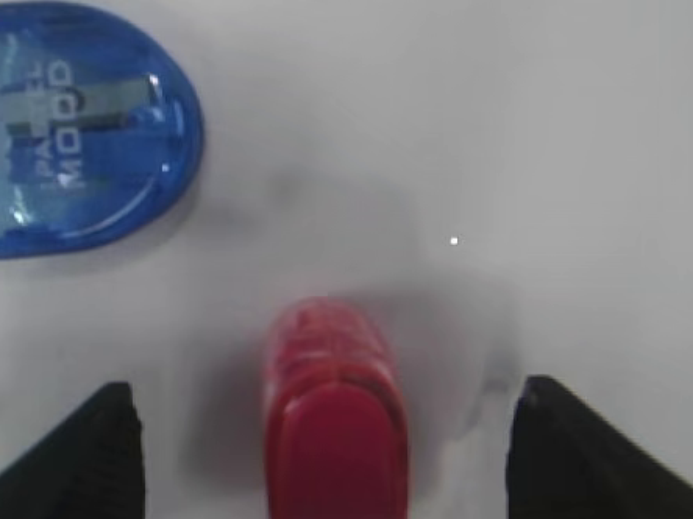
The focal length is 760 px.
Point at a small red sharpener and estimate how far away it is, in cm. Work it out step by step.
Location: (331, 460)
Endpoints: (263, 444), (408, 435)
Size in the image = sqrt((408 - 263)^2 + (444 - 435)^2) = 145 px
True size: about 1.9 cm
Distance from the camera = focal length * true size / size in the image = 760 * 1.9 / 145 = 10.0 cm
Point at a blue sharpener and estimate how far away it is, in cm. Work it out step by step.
Location: (55, 131)
Endpoints: (41, 1), (75, 250)
Size in the image = sqrt((75 - 41)^2 + (250 - 1)^2) = 251 px
True size: about 3.6 cm
Distance from the camera = focal length * true size / size in the image = 760 * 3.6 / 251 = 10.9 cm
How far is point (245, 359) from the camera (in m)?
0.133
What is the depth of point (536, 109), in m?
0.133
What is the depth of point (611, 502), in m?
0.083
